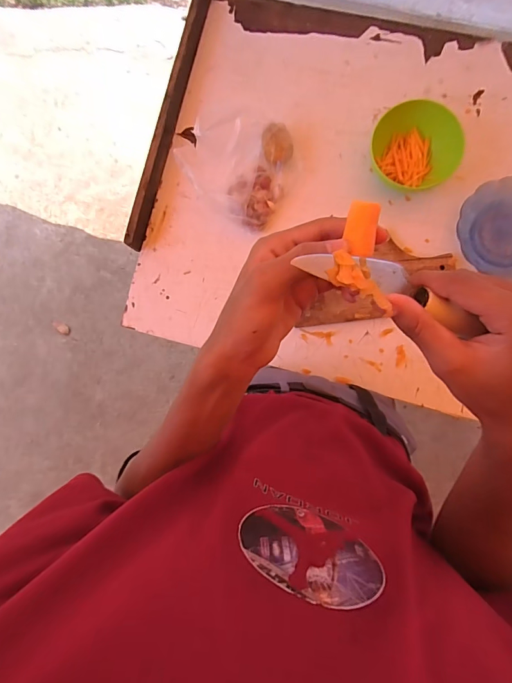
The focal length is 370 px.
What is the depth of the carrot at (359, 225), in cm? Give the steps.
Edges: (365, 201), (356, 256)
Physical size ≈ 3.5 cm
Apparent size = √((365 - 356)² + (256 - 201)²) = 56 px
Distance from the camera = focal length · physical size / apparent size = 370 · 3.5 / 56 = 23.1 cm
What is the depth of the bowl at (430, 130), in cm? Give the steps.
Edges: (370, 146), (464, 146)
Physical size ≈ 17.0 cm
Apparent size = 464 - 370 = 94 px
Distance from the camera = focal length · physical size / apparent size = 370 · 17.0 / 94 = 66.9 cm
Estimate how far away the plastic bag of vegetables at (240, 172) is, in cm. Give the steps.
Edges: (173, 151), (293, 151)
Physical size ≈ 21.7 cm
Apparent size = 293 - 173 = 120 px
Distance from the camera = focal length · physical size / apparent size = 370 · 21.7 / 120 = 66.9 cm
